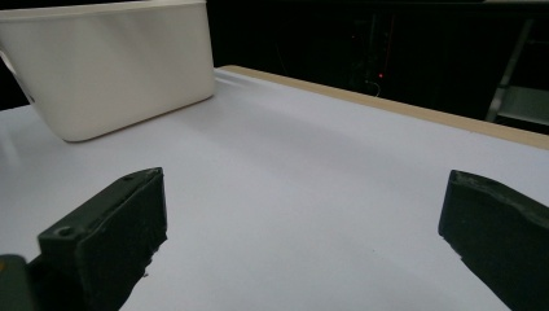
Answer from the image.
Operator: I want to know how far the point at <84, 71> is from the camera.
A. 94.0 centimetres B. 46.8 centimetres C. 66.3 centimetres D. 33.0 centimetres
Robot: D. 33.0 centimetres
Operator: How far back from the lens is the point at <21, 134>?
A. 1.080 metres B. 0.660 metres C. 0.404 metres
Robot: C. 0.404 metres
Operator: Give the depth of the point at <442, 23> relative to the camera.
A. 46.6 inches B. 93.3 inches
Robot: A. 46.6 inches
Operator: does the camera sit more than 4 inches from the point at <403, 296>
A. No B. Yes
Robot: B. Yes
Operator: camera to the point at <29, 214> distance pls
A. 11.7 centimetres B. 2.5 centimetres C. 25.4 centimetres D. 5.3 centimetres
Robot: C. 25.4 centimetres
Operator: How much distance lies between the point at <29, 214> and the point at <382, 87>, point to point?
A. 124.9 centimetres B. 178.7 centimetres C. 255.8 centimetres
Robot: B. 178.7 centimetres
